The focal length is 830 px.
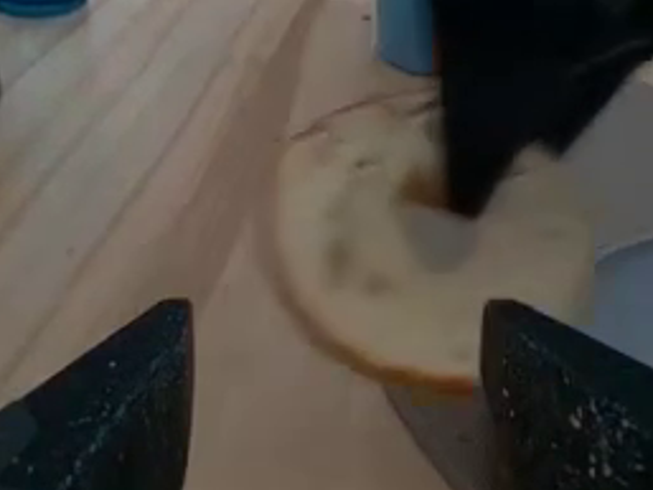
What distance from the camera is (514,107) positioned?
0.220 m

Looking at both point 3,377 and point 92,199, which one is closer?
point 3,377

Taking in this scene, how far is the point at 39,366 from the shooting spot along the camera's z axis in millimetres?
274

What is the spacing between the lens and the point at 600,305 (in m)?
0.322

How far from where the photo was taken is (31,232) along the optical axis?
0.326m

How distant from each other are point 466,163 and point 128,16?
32.5 cm

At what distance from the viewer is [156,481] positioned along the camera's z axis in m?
0.086

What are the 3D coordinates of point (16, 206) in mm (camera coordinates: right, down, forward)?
(-130, -16, 337)

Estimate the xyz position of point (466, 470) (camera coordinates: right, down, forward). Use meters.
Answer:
(0.043, 0.070, 0.264)

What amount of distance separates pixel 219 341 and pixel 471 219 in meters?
0.106

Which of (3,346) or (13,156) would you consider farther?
(13,156)

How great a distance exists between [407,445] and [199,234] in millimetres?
124

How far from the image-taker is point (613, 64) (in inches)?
10.45

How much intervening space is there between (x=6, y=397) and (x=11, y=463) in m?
0.216

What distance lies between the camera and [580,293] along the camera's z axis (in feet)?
0.770

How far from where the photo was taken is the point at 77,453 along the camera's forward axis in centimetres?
6.5

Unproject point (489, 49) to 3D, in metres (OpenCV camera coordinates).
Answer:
(0.042, -0.051, 0.216)

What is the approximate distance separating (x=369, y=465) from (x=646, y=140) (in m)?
0.270

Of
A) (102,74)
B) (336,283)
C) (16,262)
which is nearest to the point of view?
(336,283)

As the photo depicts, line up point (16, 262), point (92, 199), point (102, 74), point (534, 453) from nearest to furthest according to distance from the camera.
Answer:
point (534, 453), point (16, 262), point (92, 199), point (102, 74)

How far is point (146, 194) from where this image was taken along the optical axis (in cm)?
35.5

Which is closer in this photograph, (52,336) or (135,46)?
(52,336)
